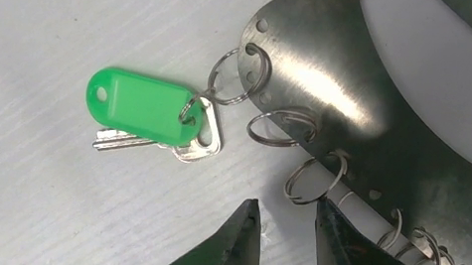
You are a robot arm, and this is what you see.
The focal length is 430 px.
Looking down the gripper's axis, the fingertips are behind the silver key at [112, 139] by 30 millimetres.
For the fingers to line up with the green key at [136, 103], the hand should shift 55 millimetres to the left.
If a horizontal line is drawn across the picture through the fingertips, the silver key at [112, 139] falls above it.
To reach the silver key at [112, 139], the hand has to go left.
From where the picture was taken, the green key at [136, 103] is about 156 millimetres away.
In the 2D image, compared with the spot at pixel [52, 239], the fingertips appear higher.
